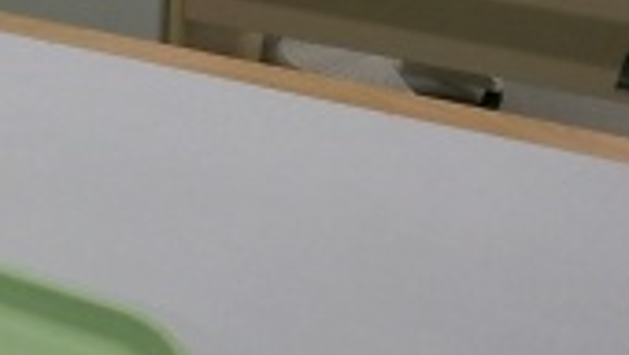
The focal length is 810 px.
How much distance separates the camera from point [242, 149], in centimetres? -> About 35.8 centimetres.
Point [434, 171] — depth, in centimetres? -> About 36.3 centimetres.
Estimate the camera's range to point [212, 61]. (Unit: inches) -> About 20.1 inches.
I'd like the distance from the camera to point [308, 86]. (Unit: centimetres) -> About 49.2 centimetres.
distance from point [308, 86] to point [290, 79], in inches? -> About 0.5 inches.
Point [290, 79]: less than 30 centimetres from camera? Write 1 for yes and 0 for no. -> 0
